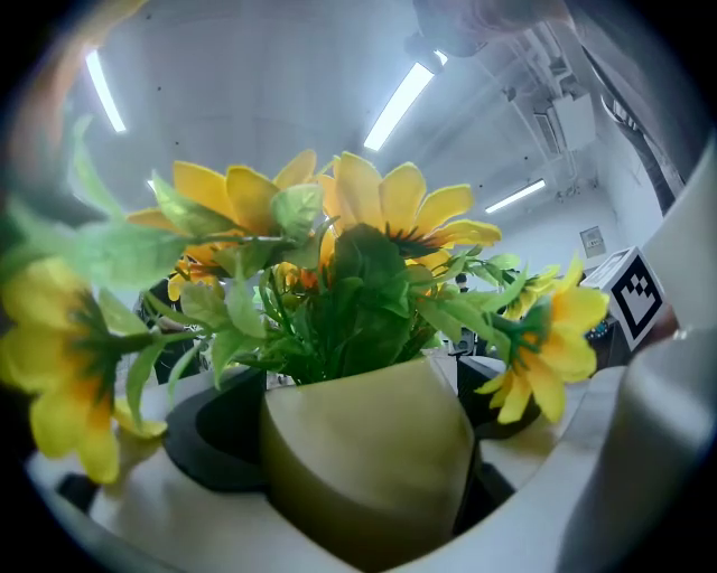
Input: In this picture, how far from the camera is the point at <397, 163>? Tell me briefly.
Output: Relative to the camera, the point at <397, 163> sits at a depth of 8.4 feet.
